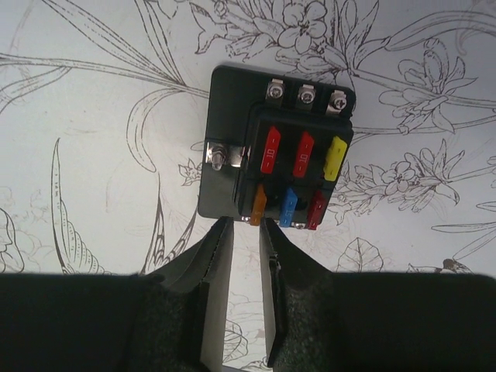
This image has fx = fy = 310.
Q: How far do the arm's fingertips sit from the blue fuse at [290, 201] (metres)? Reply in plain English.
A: Straight-line range from the fingertips to the blue fuse at [290, 201]: 0.028 metres.
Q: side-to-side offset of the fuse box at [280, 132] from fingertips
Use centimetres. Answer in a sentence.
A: The lateral move that lines the hand up with the fuse box at [280, 132] is 1.9 centimetres to the right.
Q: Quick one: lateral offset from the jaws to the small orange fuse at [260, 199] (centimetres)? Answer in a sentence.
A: The lateral move that lines the hand up with the small orange fuse at [260, 199] is 1.1 centimetres to the right.
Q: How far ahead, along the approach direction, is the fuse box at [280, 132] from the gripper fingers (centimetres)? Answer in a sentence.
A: Along where the gripper points, the separation between its tips and the fuse box at [280, 132] is 2.6 centimetres.
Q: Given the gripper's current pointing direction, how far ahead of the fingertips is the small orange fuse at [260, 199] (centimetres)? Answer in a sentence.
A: Only counting the approach direction, the small orange fuse at [260, 199] is forward of the fingertip plane by 1.0 centimetres.
